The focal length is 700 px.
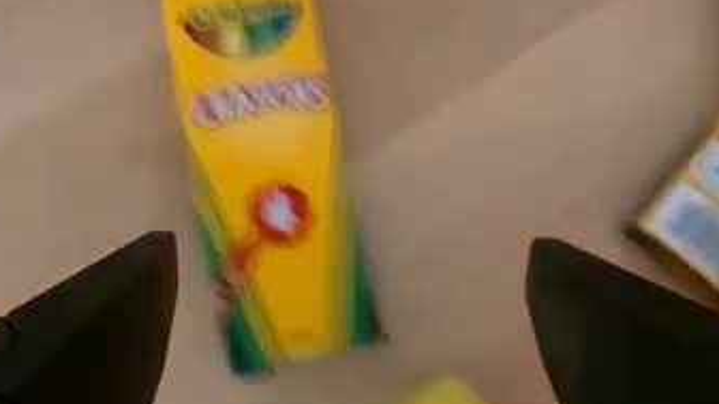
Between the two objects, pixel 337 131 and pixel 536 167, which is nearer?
pixel 337 131

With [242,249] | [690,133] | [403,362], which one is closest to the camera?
[242,249]

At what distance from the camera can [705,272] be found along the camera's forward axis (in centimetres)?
19.2

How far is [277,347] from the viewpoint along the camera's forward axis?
0.166 m

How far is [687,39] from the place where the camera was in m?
0.208

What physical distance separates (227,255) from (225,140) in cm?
2.8

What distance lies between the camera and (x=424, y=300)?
0.187 m

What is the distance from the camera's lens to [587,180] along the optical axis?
19.9 cm

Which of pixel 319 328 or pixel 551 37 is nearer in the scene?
pixel 319 328

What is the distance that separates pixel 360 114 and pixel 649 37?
0.290ft

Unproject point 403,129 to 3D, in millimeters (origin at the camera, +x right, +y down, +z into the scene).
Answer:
(11, -20, 188)

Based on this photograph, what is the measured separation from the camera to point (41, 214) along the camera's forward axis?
0.548ft

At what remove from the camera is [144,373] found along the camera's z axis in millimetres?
91

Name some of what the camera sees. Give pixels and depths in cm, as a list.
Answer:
- orange-yellow crayon box [268, 189]: 16.6 cm

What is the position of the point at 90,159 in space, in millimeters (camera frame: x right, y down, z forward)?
(-69, -11, 170)

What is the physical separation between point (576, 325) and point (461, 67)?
0.364 feet

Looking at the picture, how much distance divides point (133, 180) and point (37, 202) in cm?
2.4

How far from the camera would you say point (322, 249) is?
0.169 metres
